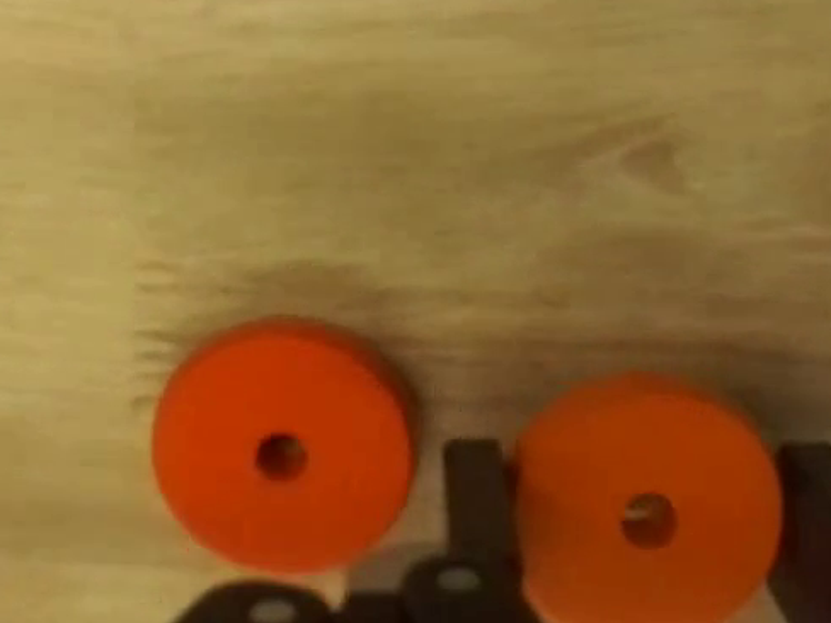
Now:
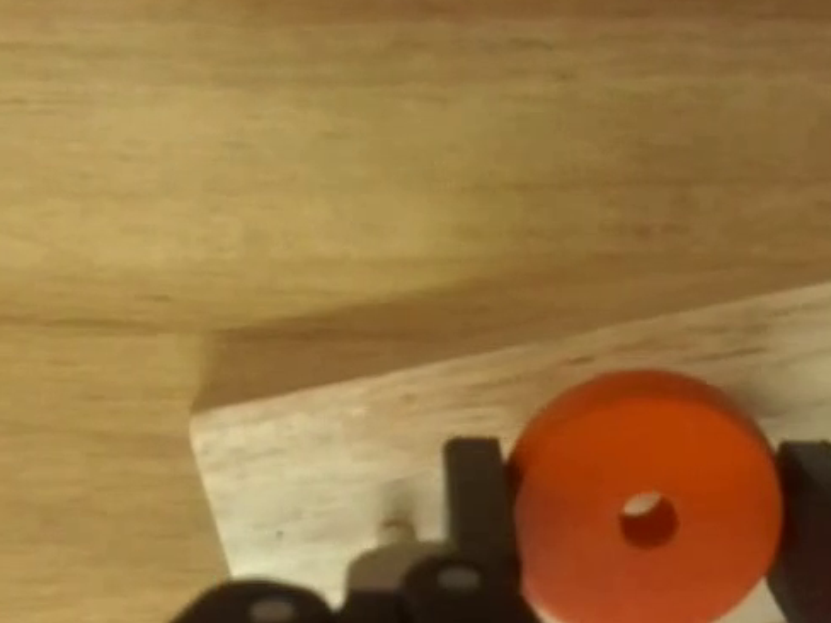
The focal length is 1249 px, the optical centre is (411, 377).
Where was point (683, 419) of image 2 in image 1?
moved
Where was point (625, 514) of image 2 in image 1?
moved
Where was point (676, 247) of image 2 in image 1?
out of view
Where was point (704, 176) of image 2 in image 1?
out of view
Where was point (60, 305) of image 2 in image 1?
out of view
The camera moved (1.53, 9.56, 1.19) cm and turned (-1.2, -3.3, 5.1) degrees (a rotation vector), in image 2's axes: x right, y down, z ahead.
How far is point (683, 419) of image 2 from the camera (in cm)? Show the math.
In image 1: it moved, so can't triangulate
Estimated depth ~ 15.2 cm
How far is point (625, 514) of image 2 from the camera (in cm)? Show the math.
In image 1: it moved, so can't triangulate
Estimated depth ~ 15.9 cm
